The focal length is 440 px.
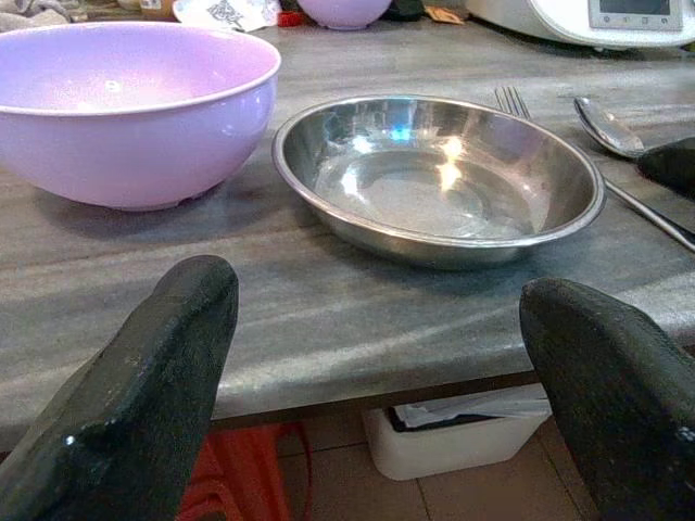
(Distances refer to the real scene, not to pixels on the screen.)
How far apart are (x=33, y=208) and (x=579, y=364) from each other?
0.795 feet

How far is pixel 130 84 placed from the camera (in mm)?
250

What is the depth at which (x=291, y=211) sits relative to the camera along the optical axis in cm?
22.3

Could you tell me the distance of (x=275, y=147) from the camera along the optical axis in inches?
8.37

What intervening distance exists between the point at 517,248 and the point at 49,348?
0.558ft

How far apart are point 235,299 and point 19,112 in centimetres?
11.4

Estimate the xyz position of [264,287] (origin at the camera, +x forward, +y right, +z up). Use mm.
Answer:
(181, -35, -12)

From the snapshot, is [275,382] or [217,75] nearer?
[275,382]

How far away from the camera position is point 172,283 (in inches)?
3.21

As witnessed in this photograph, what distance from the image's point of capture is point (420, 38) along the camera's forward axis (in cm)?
53.8

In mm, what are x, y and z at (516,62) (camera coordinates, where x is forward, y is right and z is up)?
(474, 181, 213)

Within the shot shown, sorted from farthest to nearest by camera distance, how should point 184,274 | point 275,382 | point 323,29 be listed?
point 323,29 → point 275,382 → point 184,274

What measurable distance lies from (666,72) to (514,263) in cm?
43.8

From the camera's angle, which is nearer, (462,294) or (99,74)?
(462,294)

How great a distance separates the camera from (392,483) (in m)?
0.82

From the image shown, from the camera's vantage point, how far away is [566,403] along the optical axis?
0.08m

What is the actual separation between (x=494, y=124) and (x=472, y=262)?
0.12 m

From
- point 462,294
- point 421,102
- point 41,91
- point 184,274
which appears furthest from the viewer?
point 421,102

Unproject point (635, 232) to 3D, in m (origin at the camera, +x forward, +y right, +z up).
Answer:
(0.227, 0.149, 0.014)

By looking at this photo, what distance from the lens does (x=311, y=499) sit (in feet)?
2.57

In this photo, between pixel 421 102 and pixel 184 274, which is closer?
pixel 184 274

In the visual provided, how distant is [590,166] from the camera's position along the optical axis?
0.691ft

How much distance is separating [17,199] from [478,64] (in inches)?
16.57
